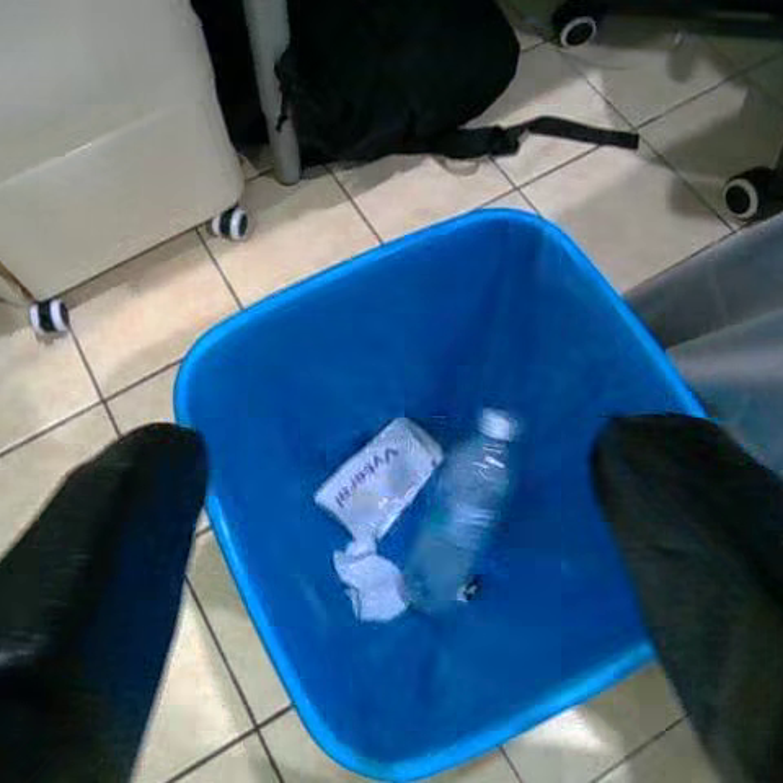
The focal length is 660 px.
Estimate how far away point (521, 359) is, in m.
0.50
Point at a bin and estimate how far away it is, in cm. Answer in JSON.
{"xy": [480, 310], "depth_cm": 49.4}
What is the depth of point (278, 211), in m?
0.86
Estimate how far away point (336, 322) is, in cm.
44.2
